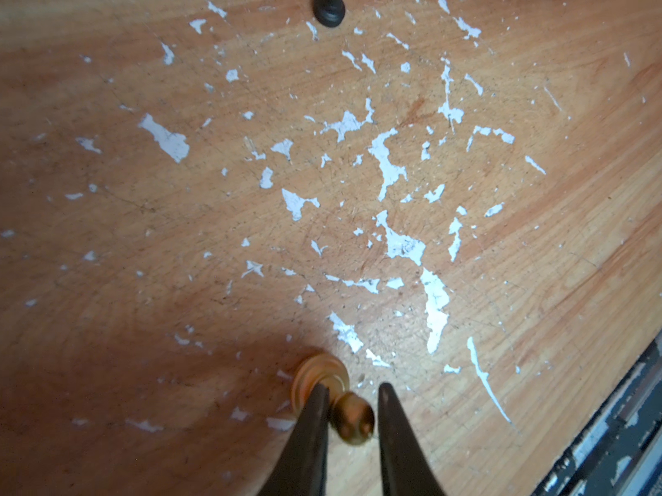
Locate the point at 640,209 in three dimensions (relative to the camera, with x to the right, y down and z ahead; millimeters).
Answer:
(238, -27, 194)

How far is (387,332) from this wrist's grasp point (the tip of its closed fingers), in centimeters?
4.1

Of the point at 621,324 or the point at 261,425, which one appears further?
the point at 621,324

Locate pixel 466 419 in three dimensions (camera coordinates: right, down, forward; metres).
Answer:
(0.069, 0.081, 0.139)

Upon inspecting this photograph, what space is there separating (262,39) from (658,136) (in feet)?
1.04

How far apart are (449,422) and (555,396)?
0.08m

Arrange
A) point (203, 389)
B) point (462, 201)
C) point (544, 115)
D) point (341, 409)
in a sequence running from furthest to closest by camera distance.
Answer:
1. point (544, 115)
2. point (462, 201)
3. point (203, 389)
4. point (341, 409)

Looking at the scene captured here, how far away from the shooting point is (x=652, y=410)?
0.609 feet

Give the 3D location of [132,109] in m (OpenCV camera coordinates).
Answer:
(-0.074, -0.049, 0.110)

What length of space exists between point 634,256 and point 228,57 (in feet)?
0.94

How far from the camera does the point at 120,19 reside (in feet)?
0.36

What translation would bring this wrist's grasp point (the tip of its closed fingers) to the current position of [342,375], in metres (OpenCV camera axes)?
(-0.002, 0.002, 0.021)

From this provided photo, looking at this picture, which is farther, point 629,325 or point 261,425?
point 629,325

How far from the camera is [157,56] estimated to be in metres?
0.11

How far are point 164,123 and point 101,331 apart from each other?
0.07 m

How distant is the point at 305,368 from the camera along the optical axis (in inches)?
4.58

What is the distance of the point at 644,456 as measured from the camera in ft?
0.59

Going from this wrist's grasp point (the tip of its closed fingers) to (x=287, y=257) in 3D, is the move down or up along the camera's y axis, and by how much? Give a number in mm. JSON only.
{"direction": "up", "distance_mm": 44}

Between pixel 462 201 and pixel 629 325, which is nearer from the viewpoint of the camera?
pixel 462 201

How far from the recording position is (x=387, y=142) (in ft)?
0.45

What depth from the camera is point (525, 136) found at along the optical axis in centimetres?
16.6

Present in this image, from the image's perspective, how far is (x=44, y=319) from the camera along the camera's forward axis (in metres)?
0.10

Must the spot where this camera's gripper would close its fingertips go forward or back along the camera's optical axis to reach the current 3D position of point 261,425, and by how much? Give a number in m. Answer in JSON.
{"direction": "forward", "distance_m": 0.017}

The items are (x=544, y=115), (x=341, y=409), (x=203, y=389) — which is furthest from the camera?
(x=544, y=115)

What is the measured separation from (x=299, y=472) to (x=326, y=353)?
0.197 ft

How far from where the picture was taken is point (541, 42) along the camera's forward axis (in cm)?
17.7

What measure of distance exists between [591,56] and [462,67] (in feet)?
0.43
